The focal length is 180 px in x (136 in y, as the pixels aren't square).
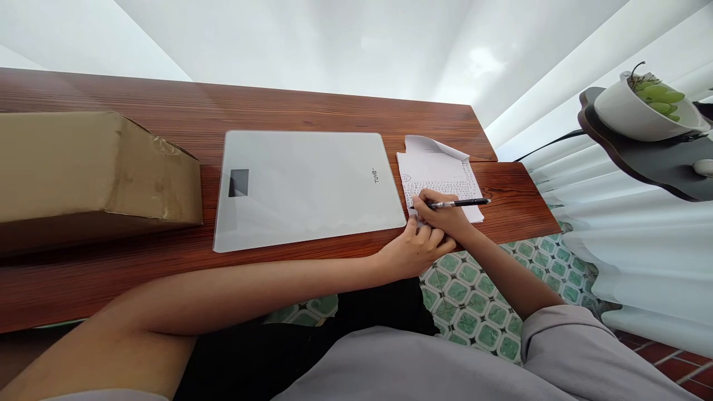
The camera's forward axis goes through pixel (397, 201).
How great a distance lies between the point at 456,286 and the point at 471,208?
65.2 cm

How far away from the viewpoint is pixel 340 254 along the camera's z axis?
0.27 metres

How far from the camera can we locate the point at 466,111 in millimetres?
503

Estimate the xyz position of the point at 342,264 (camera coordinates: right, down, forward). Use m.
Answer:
(-0.071, 0.109, 0.228)

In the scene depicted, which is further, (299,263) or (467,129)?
(467,129)

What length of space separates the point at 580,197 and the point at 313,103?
3.855 feet

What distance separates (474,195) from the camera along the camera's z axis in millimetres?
383

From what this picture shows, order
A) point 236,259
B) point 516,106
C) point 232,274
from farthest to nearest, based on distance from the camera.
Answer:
point 516,106, point 236,259, point 232,274

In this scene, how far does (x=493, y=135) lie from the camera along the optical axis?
22.09 inches

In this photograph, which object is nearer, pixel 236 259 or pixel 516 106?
pixel 236 259

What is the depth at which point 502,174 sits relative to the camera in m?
0.43

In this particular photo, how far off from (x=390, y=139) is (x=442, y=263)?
73.5cm

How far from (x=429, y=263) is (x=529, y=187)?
0.36 metres

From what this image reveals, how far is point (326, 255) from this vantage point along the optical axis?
10.52 inches

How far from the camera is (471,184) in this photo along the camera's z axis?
0.39 m

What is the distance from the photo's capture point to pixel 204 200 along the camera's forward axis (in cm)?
26.1

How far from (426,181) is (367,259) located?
8.79 inches

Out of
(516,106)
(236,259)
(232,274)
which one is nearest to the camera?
(232,274)

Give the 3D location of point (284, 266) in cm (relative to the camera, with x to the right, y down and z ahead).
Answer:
(-13.4, 10.2, 20.8)

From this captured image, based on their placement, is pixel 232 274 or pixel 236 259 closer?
pixel 232 274

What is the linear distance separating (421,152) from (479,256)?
0.29 meters

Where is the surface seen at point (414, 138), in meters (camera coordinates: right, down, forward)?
(0.037, -0.181, 0.390)

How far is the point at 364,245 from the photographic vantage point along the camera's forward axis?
284mm
